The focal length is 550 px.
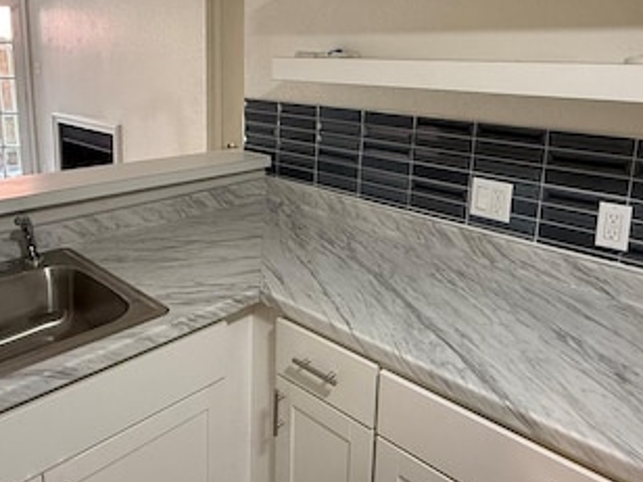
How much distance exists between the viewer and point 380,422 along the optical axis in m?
1.19

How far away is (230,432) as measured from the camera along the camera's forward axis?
1.45 m

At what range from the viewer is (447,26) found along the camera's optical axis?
1.46 meters

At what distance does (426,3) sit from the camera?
1.49 metres

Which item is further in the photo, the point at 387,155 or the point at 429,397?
the point at 387,155

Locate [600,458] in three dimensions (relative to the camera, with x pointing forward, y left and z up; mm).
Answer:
(894, -397, -303)

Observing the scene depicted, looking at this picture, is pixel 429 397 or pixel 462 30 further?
pixel 462 30

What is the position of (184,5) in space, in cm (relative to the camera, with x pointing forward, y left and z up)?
(299, 80, 138)

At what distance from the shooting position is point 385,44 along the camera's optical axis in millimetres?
1597

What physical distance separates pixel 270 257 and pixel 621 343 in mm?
826

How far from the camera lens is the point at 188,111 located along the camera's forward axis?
3.17m

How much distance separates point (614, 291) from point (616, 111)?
40 cm

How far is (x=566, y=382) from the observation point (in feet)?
3.40

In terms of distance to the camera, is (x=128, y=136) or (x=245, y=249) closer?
(x=245, y=249)

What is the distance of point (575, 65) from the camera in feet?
3.55

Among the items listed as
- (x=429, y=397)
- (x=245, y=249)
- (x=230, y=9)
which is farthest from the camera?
(x=230, y=9)

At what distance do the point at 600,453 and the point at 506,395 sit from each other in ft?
0.49

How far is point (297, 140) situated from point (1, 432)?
126cm

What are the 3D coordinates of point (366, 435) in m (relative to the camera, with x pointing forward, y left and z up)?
(1.23, -0.08, -0.39)

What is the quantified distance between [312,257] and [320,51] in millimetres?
695

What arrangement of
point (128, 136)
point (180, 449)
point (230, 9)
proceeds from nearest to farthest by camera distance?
1. point (180, 449)
2. point (230, 9)
3. point (128, 136)

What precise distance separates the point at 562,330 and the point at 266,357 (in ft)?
2.22

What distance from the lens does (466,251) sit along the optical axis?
1546 millimetres
